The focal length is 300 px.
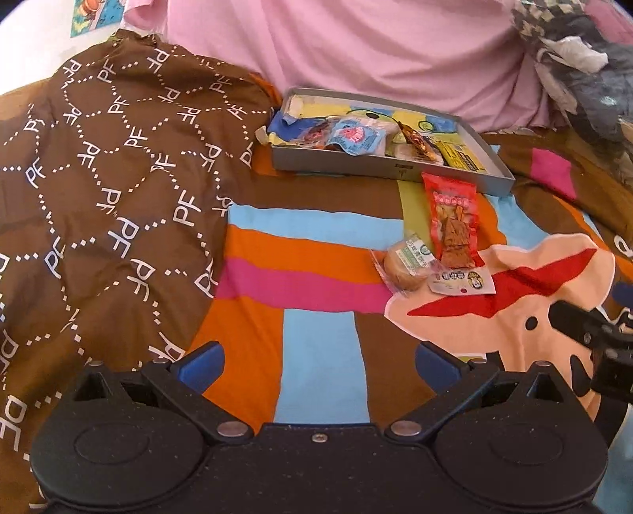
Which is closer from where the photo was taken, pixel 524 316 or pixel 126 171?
pixel 524 316

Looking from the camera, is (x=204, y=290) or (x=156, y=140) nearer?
(x=204, y=290)

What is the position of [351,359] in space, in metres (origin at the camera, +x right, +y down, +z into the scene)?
(0.023, 0.065, 0.212)

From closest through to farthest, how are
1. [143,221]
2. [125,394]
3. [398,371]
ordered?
[125,394] → [398,371] → [143,221]

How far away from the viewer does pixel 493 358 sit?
22.1cm

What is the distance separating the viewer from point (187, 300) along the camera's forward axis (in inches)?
8.48

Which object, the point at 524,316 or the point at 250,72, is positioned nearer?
the point at 524,316

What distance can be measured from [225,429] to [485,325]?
0.886ft

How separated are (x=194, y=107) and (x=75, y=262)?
245 millimetres

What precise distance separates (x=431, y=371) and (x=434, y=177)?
300 mm

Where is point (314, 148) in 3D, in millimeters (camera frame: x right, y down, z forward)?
(-7, -148, 333)

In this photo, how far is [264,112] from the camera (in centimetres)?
37.6

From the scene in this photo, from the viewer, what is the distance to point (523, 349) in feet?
0.72

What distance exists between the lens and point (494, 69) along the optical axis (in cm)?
44.8

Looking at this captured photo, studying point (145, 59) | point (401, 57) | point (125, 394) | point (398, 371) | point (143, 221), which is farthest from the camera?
point (401, 57)

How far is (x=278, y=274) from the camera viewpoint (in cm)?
26.9

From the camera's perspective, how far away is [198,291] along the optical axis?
0.24m

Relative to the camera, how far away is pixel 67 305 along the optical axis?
17.5 centimetres

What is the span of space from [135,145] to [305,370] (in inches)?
12.19

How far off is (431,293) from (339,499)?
273 mm

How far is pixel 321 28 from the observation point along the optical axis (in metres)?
0.41

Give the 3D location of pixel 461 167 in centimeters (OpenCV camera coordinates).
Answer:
(19.8, -14.7, 36.4)

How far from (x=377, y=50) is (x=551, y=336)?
54.3 cm
